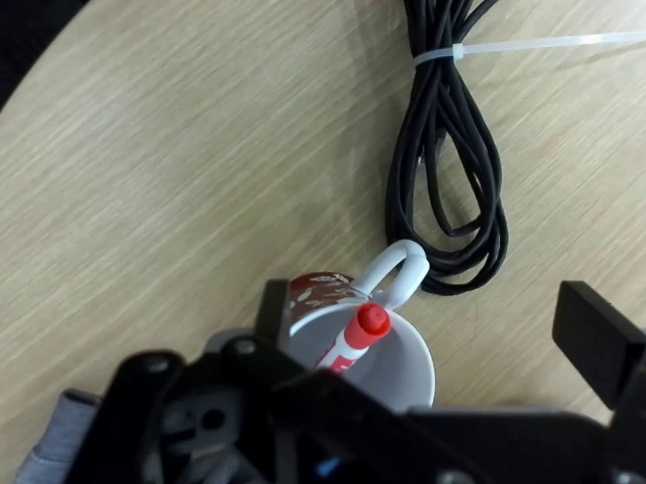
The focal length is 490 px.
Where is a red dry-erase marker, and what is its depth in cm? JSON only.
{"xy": [367, 328], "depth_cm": 23.9}
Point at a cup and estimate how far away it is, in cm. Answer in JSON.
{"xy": [391, 372], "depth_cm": 30.6}
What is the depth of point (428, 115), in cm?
30.5
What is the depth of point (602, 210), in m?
0.363
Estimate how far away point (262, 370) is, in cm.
10.6
